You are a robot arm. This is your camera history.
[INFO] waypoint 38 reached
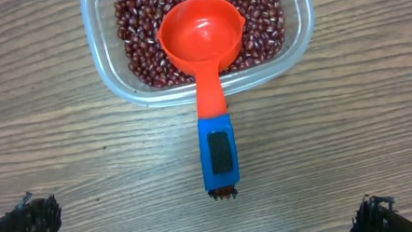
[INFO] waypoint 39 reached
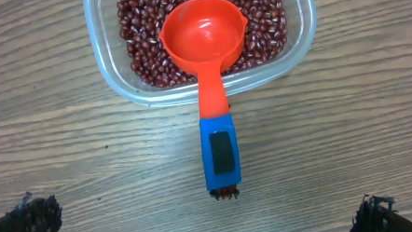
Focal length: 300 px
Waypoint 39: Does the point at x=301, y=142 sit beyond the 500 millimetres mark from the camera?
No
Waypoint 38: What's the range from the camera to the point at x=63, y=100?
291 millimetres
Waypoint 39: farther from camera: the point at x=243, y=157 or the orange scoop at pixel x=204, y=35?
The point at x=243, y=157
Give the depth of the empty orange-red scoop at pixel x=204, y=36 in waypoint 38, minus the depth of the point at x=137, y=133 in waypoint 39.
-41 millimetres
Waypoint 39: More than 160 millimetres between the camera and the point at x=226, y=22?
Yes
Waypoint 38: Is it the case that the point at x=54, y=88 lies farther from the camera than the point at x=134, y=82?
Yes
